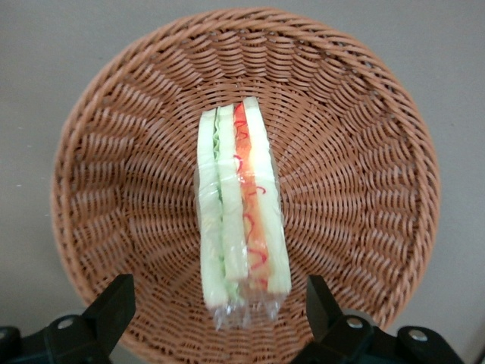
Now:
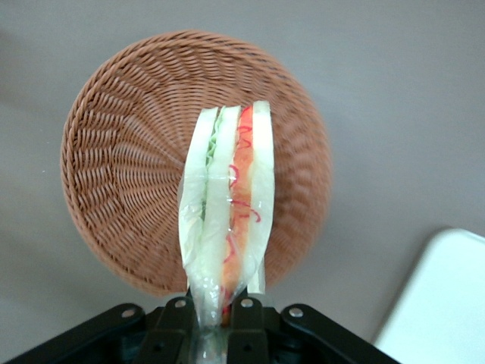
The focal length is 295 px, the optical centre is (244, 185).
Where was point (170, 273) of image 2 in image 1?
[196, 339]
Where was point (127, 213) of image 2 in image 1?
[138, 251]
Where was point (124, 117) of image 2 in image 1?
[148, 121]
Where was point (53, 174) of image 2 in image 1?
[33, 190]
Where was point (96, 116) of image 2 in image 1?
[112, 117]
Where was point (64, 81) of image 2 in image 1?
[61, 63]
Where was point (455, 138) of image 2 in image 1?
out of view
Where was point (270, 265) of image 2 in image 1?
hidden
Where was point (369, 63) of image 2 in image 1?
[471, 81]
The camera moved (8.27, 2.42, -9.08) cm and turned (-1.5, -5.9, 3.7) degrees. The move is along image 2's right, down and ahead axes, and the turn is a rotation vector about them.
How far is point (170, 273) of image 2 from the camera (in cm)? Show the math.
Match in image 1: (196, 339)
Lens distortion: small
Corrected for the turn = (196, 339) rotated by (1.5, 5.9, -3.7) degrees = (237, 330)
Shift in x = 237 - 170 = 67 px
Pixels from centre = 237 - 244 = -7 px
Depth = (focal length × move right - pixels from centre × move ahead) / shift = (295 × 8.27 - (-7) × (-9.08)) / 67 = (2439.65 - 63.56) / 67 = 2376.09 / 67 = 35.5 cm
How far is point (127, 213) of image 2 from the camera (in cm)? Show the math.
Match in image 1: (138, 251)
Lens distortion: small
Corrected for the turn = (138, 251) rotated by (1.5, 5.9, -3.7) degrees = (176, 247)
Shift in x = 176 - 127 = 49 px
Pixels from centre = 176 - 244 = -68 px
Depth = (focal length × move right - pixels from centre × move ahead) / shift = (295 × 8.27 - (-68) × (-9.08)) / 49 = (2439.65 - 617.44) / 49 = 1822.21 / 49 = 37.2 cm
